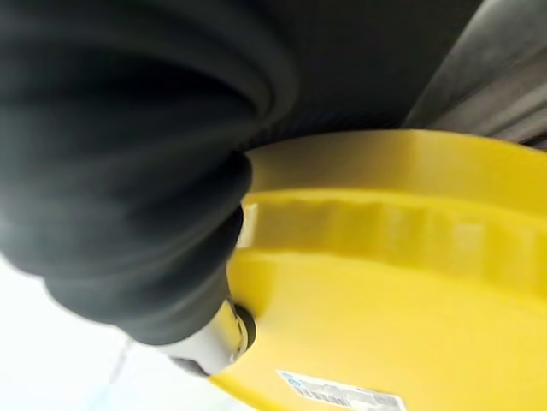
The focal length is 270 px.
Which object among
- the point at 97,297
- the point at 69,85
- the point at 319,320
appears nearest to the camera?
the point at 69,85

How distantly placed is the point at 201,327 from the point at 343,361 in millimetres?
91

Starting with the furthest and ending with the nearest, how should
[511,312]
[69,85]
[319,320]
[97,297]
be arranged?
[319,320], [511,312], [97,297], [69,85]

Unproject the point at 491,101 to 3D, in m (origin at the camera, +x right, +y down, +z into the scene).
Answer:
(0.078, -0.040, 0.091)

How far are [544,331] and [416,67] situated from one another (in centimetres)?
9.9

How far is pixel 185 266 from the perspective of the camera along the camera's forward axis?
0.071 m

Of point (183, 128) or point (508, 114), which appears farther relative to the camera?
point (508, 114)

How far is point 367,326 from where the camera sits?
120 mm

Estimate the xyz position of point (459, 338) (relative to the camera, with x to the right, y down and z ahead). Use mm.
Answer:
(79, 47, 107)

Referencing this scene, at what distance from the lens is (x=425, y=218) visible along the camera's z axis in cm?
6.9

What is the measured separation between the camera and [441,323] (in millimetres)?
106

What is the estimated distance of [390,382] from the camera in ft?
0.470

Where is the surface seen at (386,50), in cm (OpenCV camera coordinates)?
(3.1, -4.2, 6.7)

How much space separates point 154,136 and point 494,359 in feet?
0.489

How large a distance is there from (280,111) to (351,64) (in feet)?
0.070

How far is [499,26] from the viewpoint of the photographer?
0.080 meters

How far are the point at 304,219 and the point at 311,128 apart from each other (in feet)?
0.110

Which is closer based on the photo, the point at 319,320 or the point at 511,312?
the point at 511,312

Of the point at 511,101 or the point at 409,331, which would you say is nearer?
the point at 511,101

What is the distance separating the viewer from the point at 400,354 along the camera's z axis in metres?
0.127

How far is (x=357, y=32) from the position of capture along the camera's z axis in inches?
2.38

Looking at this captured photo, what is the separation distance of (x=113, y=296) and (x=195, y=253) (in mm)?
22

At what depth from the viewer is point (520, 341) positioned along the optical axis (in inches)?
3.79
